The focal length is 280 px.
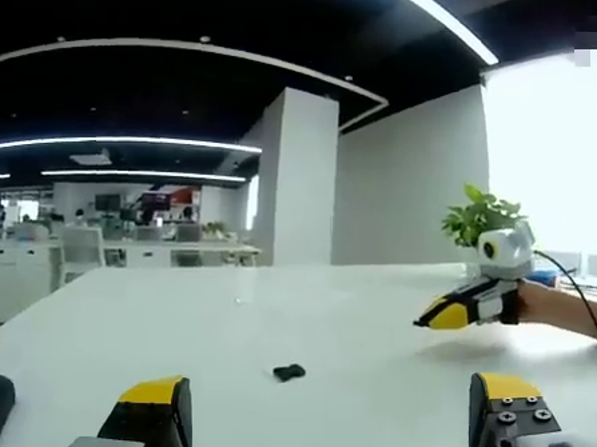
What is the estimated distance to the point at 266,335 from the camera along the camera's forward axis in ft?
1.253

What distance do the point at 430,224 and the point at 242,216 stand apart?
3.467 meters

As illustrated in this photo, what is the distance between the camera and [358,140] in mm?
4009

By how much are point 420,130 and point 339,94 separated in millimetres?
1071

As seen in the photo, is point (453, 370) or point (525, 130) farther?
point (525, 130)

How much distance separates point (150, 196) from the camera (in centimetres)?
480.3

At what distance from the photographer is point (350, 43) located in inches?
88.15

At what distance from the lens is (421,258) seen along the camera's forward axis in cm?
284.0

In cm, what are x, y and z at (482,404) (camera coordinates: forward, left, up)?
(6.8, -6.4, -6.3)

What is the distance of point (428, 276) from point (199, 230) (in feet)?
13.740

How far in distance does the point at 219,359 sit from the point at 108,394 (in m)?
0.140

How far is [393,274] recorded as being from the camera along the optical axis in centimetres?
107.2

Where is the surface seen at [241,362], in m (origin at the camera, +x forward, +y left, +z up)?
(0.287, 0.067, -0.154)

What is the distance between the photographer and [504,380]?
0.075 metres

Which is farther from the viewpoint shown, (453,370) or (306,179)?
(306,179)

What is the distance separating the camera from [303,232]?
3189 millimetres

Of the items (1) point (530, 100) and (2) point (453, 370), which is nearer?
(2) point (453, 370)

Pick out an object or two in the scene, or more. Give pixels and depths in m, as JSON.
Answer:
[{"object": "potted plant", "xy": [480, 215], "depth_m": 0.936}]
